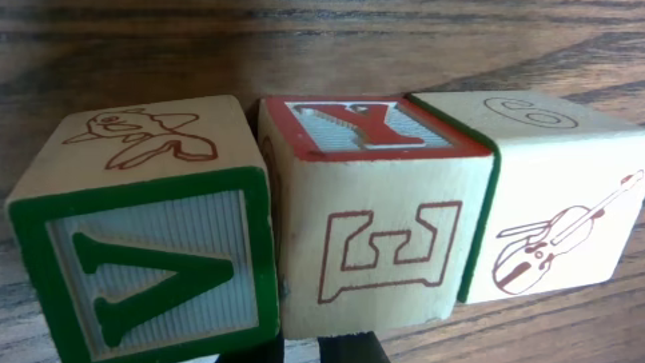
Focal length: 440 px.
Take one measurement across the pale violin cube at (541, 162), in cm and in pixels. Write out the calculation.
Actual span ≈ 3.6 cm
Endpoints: (530, 93), (563, 289)
Span in the image = √((563 − 530)² + (289 − 93)²) = 199 px
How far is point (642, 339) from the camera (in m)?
0.140
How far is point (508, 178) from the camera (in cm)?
6.1
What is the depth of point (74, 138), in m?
0.062
